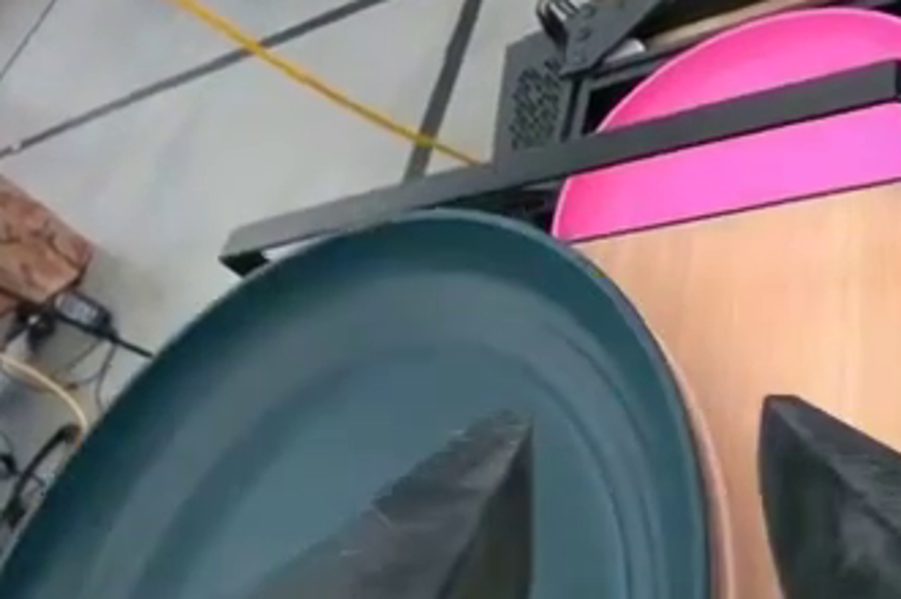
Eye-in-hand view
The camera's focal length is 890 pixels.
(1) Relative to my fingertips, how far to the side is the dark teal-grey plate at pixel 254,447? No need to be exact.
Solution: For the dark teal-grey plate at pixel 254,447: 8 centimeters to the left.
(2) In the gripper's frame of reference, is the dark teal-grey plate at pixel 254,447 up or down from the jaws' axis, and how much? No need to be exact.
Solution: In the gripper's own frame, the vertical correction needed to align with the dark teal-grey plate at pixel 254,447 is 5 centimeters down.
